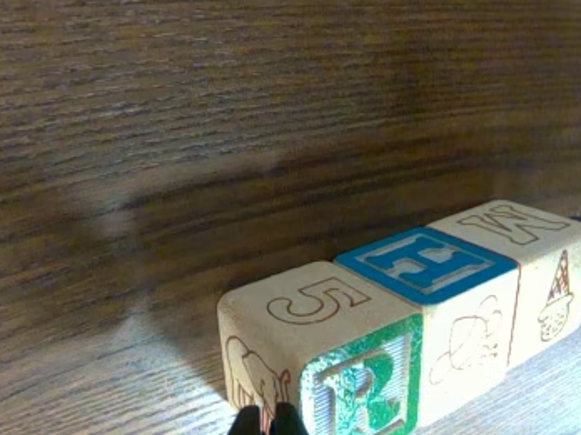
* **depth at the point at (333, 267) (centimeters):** 12
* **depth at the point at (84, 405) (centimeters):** 10
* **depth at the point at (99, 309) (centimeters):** 10
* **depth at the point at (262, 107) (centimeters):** 11
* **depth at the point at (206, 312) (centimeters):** 11
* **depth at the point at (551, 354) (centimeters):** 21
